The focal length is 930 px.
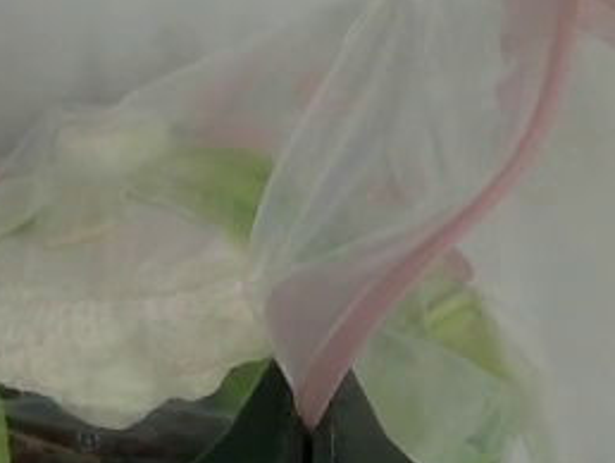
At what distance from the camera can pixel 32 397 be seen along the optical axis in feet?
0.938

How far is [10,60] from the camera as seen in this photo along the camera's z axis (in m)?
0.331

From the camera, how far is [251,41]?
1.204 ft

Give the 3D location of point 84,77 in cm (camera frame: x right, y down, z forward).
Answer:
(-8.1, -5.6, 34.1)

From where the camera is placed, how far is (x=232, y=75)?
1.181 ft

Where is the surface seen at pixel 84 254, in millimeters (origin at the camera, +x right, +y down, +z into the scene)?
(-67, 7, 279)

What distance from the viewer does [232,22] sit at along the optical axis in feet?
1.196

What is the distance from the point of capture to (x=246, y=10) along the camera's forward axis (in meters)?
0.367

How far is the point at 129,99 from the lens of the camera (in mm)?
345

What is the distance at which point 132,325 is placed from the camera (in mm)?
277

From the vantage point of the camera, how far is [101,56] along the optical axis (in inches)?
13.53
